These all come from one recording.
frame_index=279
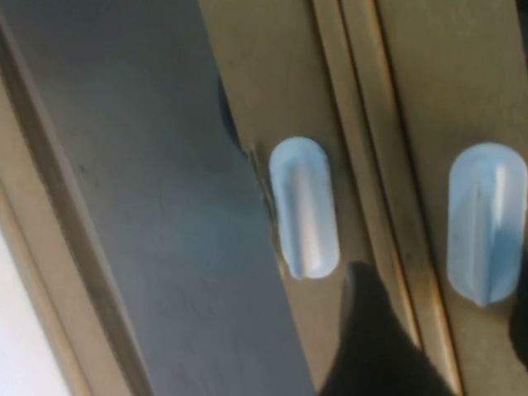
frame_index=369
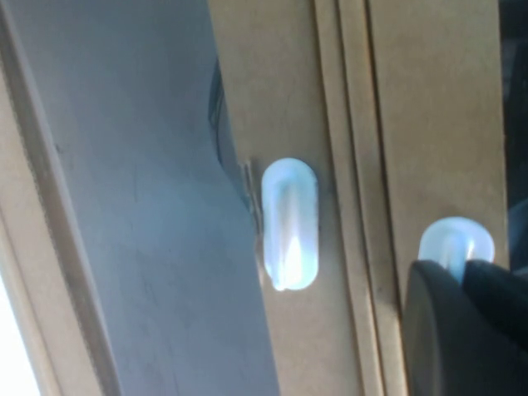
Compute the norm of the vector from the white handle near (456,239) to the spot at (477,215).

Roughly 0.3 inches

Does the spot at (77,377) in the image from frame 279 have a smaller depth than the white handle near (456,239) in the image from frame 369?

No

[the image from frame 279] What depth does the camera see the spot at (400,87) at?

Roughly 4.5 inches

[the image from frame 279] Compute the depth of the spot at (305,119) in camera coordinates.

Roughly 4.9 inches

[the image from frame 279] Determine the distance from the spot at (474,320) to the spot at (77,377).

Roughly 6.1 inches

